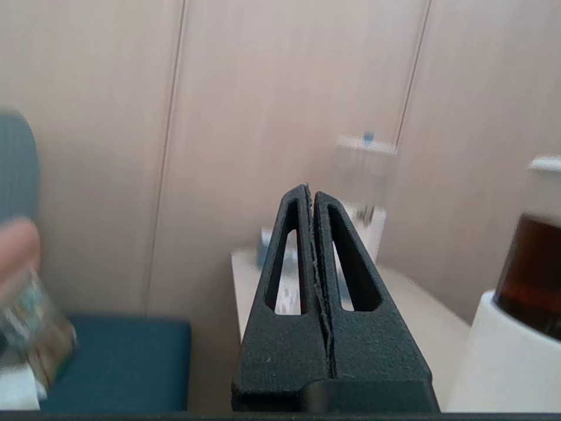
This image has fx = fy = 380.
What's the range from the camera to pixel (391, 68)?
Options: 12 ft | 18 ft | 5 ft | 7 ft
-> 5 ft
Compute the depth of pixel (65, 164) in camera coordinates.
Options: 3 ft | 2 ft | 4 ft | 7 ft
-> 4 ft
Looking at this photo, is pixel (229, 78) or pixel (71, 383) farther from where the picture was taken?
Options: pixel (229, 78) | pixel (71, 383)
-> pixel (229, 78)
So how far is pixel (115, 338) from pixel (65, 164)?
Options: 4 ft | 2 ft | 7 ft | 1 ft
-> 2 ft
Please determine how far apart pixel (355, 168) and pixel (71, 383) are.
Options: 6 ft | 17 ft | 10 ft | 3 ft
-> 3 ft
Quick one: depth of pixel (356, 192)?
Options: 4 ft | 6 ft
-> 4 ft
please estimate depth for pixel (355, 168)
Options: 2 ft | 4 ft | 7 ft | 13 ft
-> 4 ft
